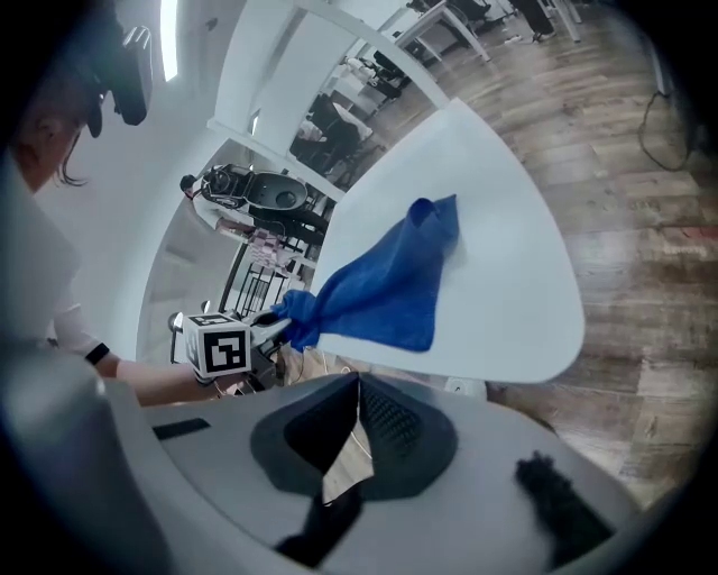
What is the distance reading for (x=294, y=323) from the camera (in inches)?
11.24

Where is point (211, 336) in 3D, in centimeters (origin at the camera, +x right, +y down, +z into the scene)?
(-17.5, 5.6, 15.7)

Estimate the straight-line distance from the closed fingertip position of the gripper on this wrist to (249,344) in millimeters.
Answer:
166

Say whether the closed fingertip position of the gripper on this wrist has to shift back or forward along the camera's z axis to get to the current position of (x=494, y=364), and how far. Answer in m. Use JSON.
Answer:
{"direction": "back", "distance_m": 0.025}

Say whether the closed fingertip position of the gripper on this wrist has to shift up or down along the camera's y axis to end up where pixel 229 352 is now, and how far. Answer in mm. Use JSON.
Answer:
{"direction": "down", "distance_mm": 26}

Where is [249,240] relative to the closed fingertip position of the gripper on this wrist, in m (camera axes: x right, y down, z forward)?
(-0.968, -0.474, 1.191)

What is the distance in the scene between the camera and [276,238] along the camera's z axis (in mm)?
1416

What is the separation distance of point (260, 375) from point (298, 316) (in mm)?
113

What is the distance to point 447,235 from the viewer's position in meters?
0.134

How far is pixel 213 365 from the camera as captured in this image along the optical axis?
157mm

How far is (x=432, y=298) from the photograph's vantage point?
5.38 inches

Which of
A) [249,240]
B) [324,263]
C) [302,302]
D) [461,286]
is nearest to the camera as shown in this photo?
[461,286]

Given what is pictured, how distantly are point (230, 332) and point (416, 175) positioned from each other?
0.316m

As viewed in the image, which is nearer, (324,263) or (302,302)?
(302,302)

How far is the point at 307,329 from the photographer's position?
0.952 ft

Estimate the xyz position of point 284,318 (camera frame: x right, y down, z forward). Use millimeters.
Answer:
(-136, 53, 283)

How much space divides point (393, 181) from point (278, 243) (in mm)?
1454

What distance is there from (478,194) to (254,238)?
1629 millimetres

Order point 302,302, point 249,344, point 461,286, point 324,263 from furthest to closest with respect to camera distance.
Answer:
1. point 324,263
2. point 302,302
3. point 249,344
4. point 461,286

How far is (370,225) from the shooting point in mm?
260

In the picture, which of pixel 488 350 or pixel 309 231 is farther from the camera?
pixel 309 231

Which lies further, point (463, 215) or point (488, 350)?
point (463, 215)

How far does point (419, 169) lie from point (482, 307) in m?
0.205

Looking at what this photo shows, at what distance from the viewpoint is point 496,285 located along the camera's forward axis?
0.092 metres

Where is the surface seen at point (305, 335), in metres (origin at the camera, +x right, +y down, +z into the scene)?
(-0.101, 0.085, 0.296)

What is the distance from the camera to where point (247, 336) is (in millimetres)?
191

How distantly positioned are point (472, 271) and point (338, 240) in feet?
0.953
